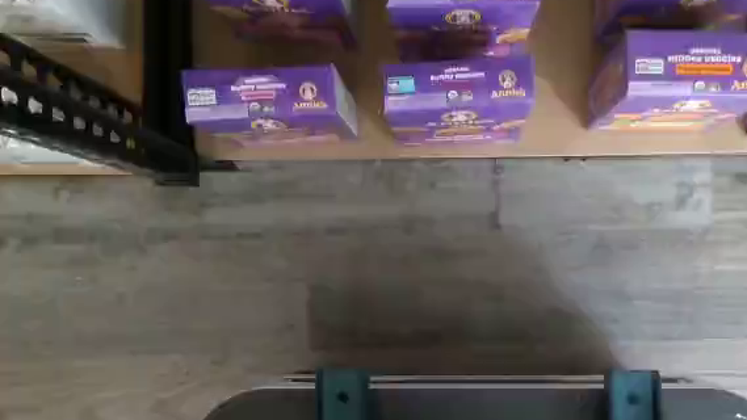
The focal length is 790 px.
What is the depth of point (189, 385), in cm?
101.2
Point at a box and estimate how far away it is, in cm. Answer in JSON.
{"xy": [474, 99], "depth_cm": 72.0}
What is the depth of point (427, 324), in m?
1.002
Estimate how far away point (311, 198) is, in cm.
100.6
